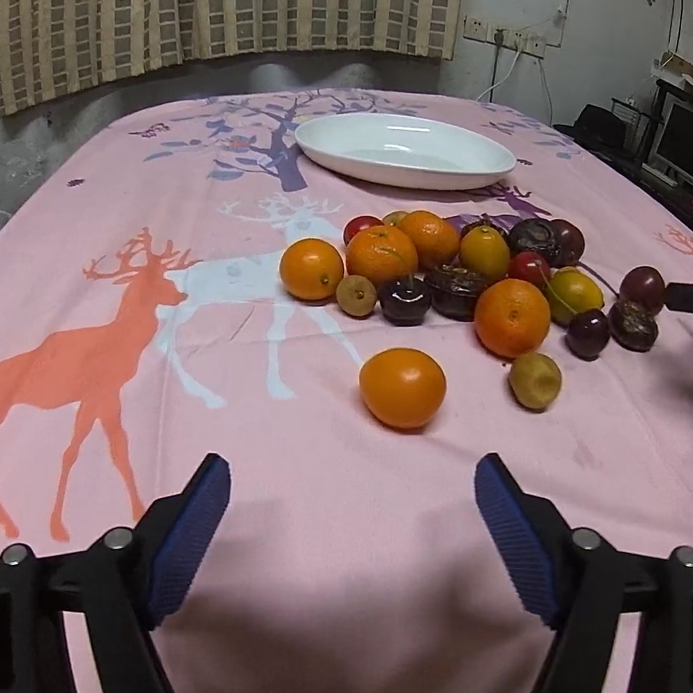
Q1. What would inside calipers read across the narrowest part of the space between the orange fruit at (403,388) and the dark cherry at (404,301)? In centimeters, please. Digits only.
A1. 5.0

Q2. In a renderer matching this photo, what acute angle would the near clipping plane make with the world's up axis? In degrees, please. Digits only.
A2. 46

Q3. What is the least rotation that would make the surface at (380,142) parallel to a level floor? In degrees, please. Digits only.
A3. 8

